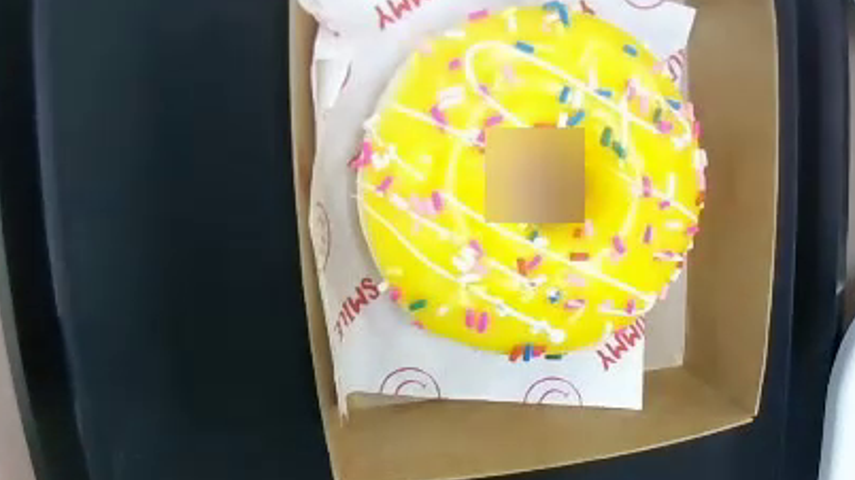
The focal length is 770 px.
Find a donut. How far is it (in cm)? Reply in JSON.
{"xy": [522, 292], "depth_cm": 19.2}
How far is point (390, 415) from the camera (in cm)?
22.2
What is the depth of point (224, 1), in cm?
19.3
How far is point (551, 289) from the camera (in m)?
0.193
